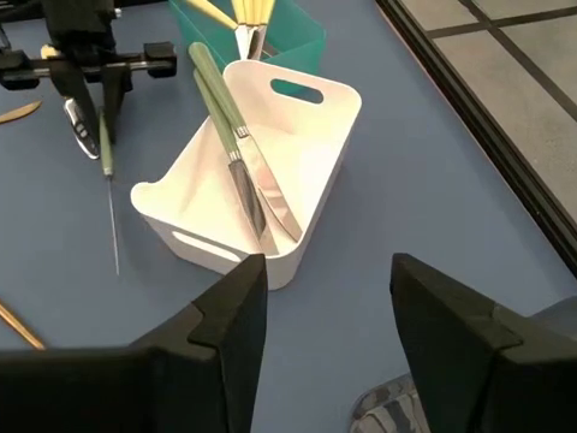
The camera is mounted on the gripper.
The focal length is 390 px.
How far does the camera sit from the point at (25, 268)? About 14.0 inches from the camera.
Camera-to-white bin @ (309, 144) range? Approximately 16.9 inches.
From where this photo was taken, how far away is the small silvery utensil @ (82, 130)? Somewhere near 16.4 inches.
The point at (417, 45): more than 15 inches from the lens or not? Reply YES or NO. YES.
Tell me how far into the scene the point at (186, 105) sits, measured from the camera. The point at (186, 105) sits about 18.7 inches away.
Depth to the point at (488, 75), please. The point at (488, 75) sits about 70.9 inches away.
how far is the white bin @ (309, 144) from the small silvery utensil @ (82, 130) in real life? Roughly 9.6 inches.
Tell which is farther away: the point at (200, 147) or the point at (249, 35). I think the point at (249, 35).
